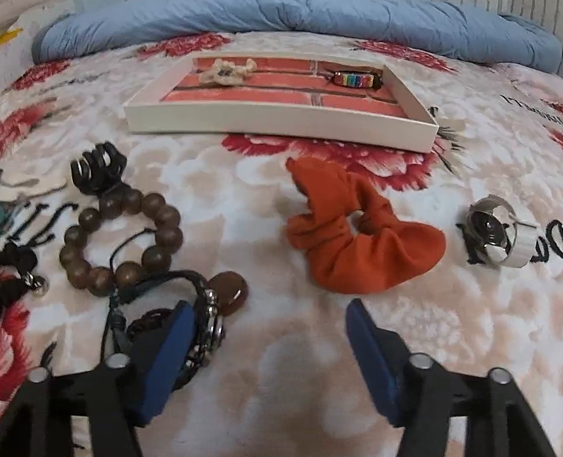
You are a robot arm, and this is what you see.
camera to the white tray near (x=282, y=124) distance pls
Approximately 26.8 centimetres.

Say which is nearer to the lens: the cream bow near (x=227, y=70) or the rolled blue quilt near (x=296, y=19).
The cream bow.

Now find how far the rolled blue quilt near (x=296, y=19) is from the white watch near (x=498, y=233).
Approximately 79.0 centimetres.

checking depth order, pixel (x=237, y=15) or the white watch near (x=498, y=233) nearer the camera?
The white watch near (x=498, y=233).

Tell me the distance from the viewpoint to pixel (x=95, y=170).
Approximately 18.9 centimetres.

